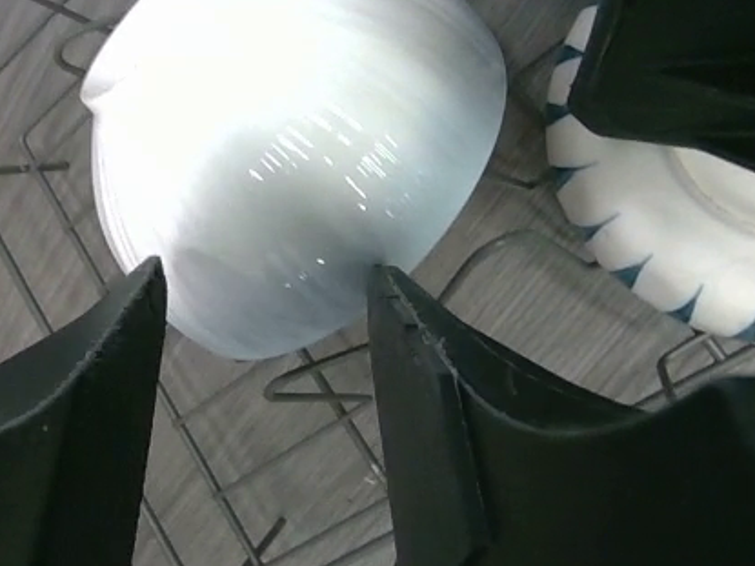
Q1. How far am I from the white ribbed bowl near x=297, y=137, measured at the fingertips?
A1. 2.9 cm

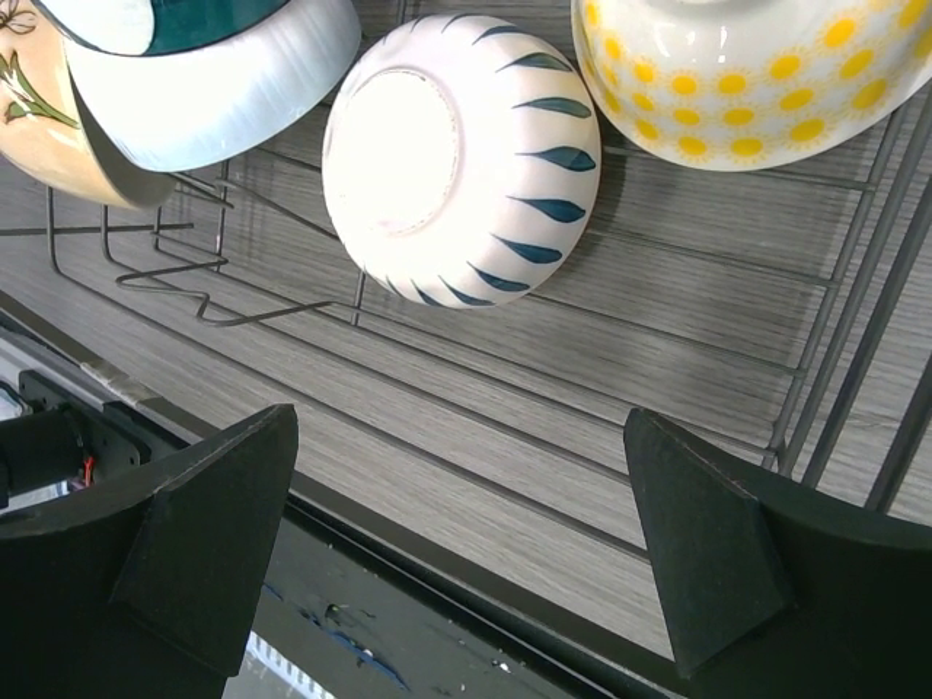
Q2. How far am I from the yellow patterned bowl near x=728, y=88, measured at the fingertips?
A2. 11.0 cm

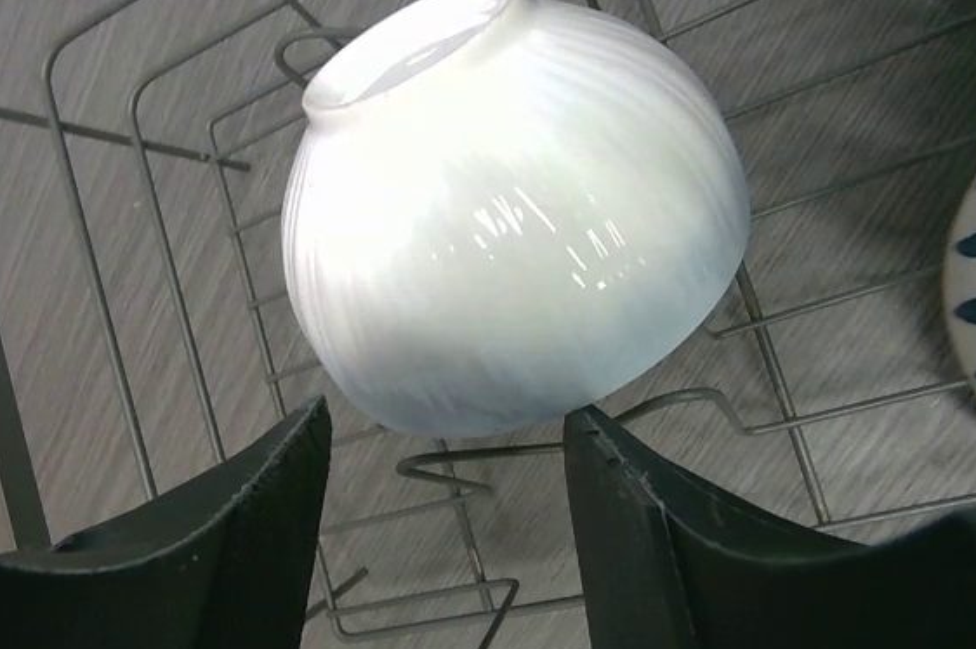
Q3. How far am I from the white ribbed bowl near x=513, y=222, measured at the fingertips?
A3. 4.6 cm

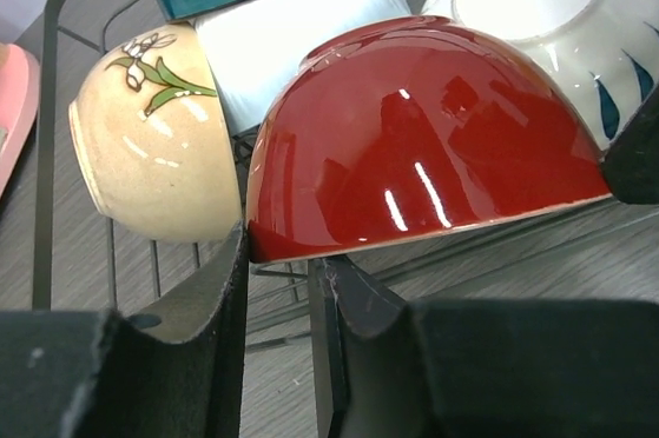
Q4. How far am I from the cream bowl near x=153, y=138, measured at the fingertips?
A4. 8.0 cm

